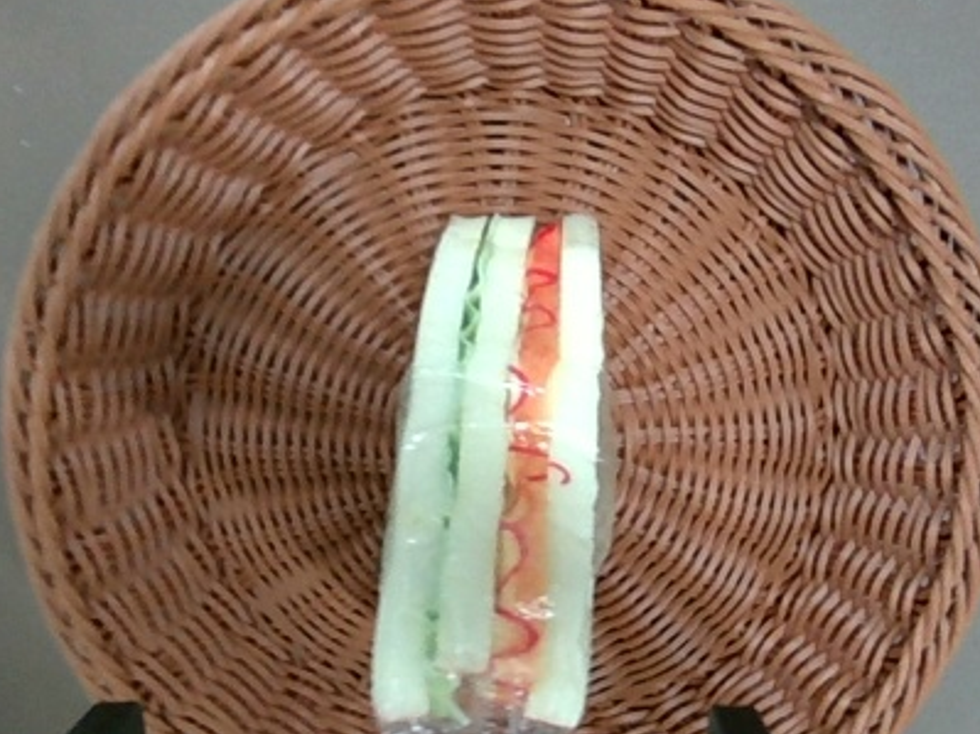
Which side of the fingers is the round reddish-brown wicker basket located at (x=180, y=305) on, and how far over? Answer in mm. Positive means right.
-92
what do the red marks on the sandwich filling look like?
They're thin, wavy red squiggles running along the orange-red layer.
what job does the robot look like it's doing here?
picking or placing a sandwich
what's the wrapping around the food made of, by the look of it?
clear plastic film
